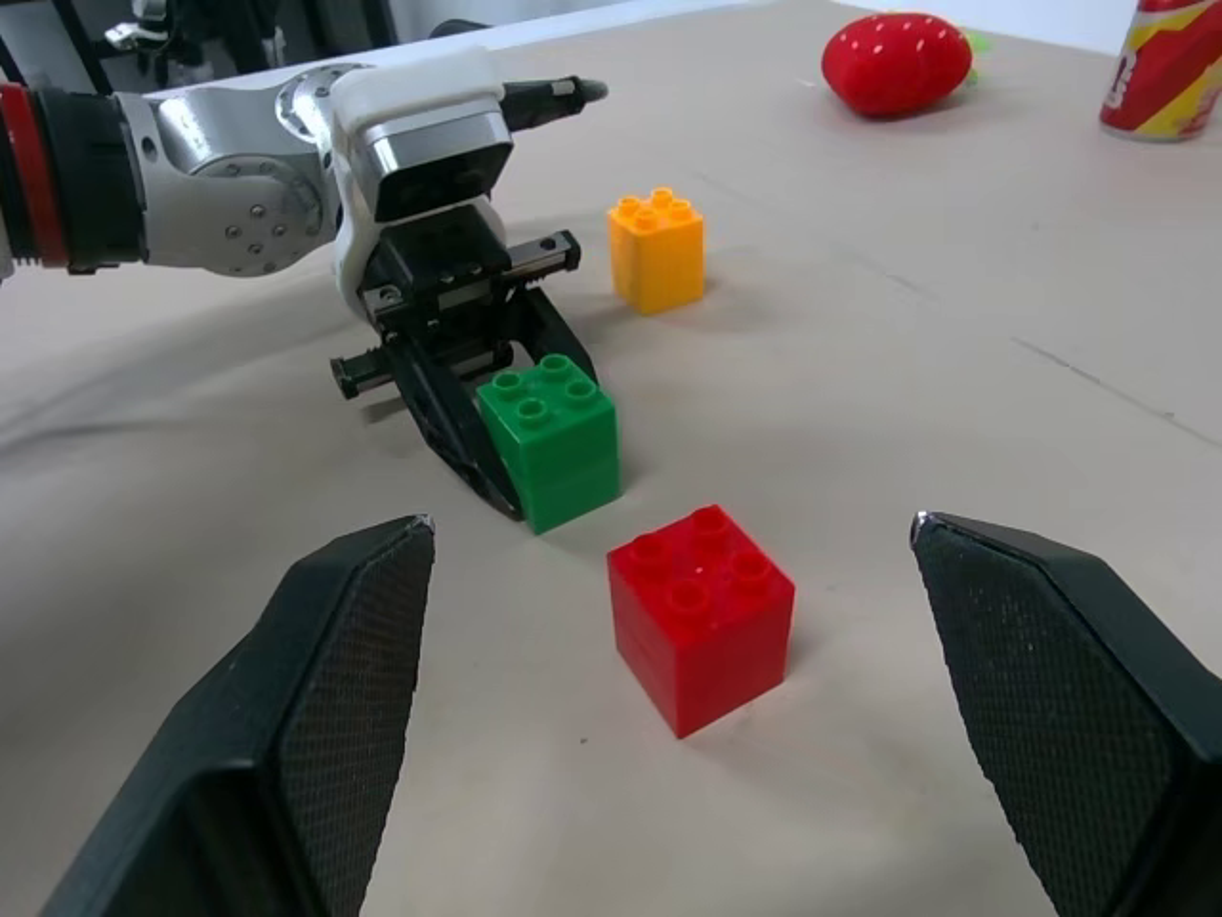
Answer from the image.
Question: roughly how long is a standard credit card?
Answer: about 8.5 cm

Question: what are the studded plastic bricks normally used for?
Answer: building things in play

Question: What's the camera's distance to the orange-yellow cube located at 657,249? I need it in mm. Use a full sentence.
Answer: The orange-yellow cube located at 657,249 is at a depth of 309 millimetres.

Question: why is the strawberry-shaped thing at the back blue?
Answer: it's not blue, it's red

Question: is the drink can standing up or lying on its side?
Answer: standing upright

Question: Tell me if the orange-yellow cube located at 657,249 would slide into a 20 millimetres opening without touching the sides.
Answer: no

